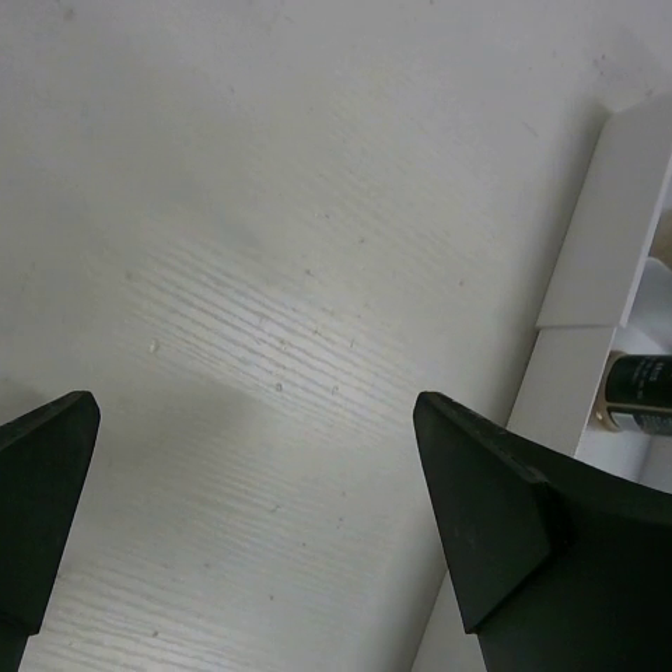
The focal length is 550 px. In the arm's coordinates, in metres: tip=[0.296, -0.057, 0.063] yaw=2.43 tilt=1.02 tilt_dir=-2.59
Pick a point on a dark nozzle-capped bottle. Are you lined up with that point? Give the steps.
Dark nozzle-capped bottle: pixel (662, 395)
Going straight down, the gripper lands at: (194, 399)
Offset right in the picture: about 0.194 m
Offset up in the picture: about -0.001 m
Picture right, in the arm's axes = (cos(yaw), sin(yaw)) = (cos(2.43), sin(2.43)) = (-0.757, 0.653)
Picture up, in the arm's axes = (-sin(yaw), cos(yaw)) = (-0.653, -0.757)
Move = offset right * picture right + offset up * picture up = 0.194 * (-0.757, 0.653) + (-0.001) * (-0.653, -0.757) = (-0.146, 0.127) m
New position = tip + move = (0.296, -0.057) + (-0.146, 0.127) = (0.150, 0.070) m
Length of the move = sqrt((-0.146)^2 + 0.127^2) = 0.194 m
Lined up (within 0.02 m)? 0.194 >= 0.02, so no
